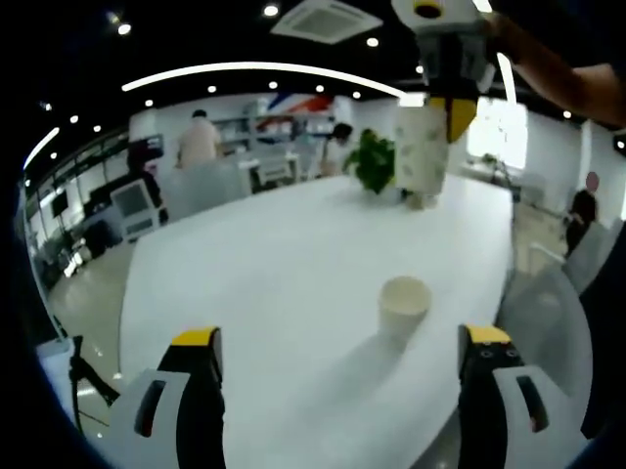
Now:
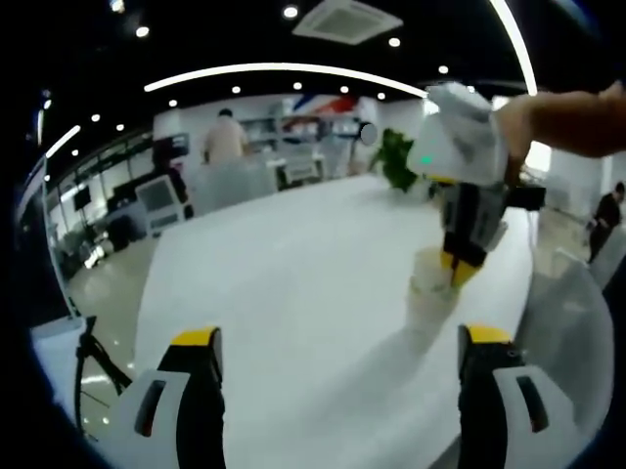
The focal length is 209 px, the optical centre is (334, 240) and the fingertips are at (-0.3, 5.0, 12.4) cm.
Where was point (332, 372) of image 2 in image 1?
[317, 372]
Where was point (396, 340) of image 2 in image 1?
[379, 338]
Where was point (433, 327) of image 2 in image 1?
[413, 325]
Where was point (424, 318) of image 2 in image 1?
[403, 317]
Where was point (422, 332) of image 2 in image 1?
[402, 330]
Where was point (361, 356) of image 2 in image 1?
[344, 355]
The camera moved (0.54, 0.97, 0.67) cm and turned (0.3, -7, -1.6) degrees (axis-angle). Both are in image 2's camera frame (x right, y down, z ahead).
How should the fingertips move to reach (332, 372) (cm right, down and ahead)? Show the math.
Match in image 1: (317, 372)
Lens distortion: too large to triangulate
Estimated depth ~ 24.7 cm
Right of the camera ~ -0.4 cm
Down from the camera ~ 18.3 cm
Offset = (right, down, depth) - fingertips = (-0.4, 18.3, 24.7) - (-0.3, 5.0, 12.4) = (-0.1, 13.3, 12.3) cm
Between the fingers? no
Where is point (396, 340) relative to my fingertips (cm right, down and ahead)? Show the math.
Match in image 1: (379, 338)
Lens distortion: too large to triangulate
Estimated depth ~ 28.7 cm
Right of the camera ~ 9.6 cm
Down from the camera ~ 15.5 cm
Offset = (right, down, depth) - fingertips = (9.6, 15.5, 28.7) - (-0.3, 5.0, 12.4) = (9.9, 10.5, 16.3) cm
Between the fingers? no
